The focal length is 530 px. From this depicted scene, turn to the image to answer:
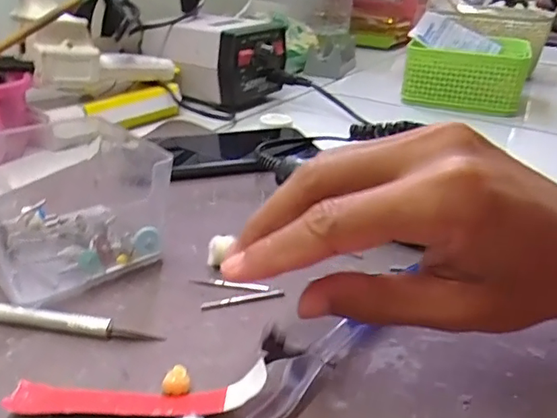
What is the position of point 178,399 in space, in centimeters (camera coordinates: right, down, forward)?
(-3.9, 7.4, 20.2)

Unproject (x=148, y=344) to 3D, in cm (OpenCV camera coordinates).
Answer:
(-5.9, 6.1, 23.5)

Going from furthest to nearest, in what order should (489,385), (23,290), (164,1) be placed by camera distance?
(164,1), (23,290), (489,385)

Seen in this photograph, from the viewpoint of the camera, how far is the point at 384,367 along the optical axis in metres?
0.230

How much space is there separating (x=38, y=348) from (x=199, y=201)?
0.161m

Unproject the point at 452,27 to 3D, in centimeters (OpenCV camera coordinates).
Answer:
(21.8, -22.9, 67.8)

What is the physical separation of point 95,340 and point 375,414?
12.6 centimetres

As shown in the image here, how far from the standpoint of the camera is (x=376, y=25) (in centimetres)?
93.1

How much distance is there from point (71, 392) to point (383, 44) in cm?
86.5

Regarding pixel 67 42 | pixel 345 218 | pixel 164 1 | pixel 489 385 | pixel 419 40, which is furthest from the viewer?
pixel 419 40

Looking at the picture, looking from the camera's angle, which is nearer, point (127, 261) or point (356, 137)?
point (127, 261)

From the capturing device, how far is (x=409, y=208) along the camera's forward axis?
17.5 centimetres

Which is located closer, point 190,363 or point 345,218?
point 345,218

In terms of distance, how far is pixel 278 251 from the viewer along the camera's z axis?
0.188 metres

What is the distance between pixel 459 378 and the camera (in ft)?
0.749

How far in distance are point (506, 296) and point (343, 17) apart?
0.772 m

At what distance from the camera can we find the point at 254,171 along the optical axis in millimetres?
411

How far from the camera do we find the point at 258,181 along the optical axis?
15.84 inches

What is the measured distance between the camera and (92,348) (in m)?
0.229

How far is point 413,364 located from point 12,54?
41.5 centimetres

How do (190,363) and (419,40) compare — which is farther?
(419,40)

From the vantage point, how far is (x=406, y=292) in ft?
0.642

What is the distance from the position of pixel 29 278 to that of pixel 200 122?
26.2 cm
